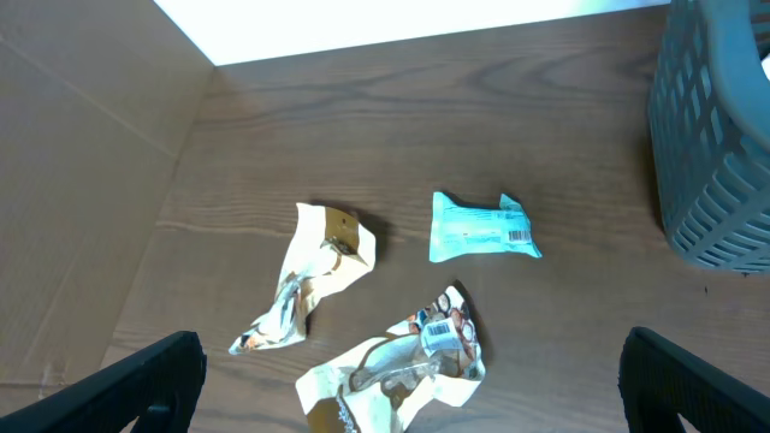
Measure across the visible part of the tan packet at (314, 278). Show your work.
Actual size ~ 17.9 cm
Opposite edges: (283, 346), (345, 213)
Size in pixels = sqrt((345 - 283)**2 + (346 - 213)**2) = 147 px
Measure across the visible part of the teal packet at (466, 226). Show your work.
Actual size ~ 11.0 cm
Opposite edges: (432, 226), (529, 226)
Size in pixels = 529 - 432 = 97 px
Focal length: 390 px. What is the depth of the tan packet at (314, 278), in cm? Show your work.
Depth = focal length * actual size / size in pixels = 390 * 17.9 / 147 = 47.5 cm
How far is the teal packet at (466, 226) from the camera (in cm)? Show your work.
Depth = focal length * actual size / size in pixels = 390 * 11.0 / 97 = 44.2 cm
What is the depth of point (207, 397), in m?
0.51
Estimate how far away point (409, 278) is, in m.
0.48
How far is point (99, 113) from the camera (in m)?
0.58
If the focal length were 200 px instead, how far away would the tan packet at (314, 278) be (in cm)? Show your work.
Depth = focal length * actual size / size in pixels = 200 * 17.9 / 147 = 24.4 cm
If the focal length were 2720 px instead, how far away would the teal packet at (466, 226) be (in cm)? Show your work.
Depth = focal length * actual size / size in pixels = 2720 * 11.0 / 97 = 308.5 cm
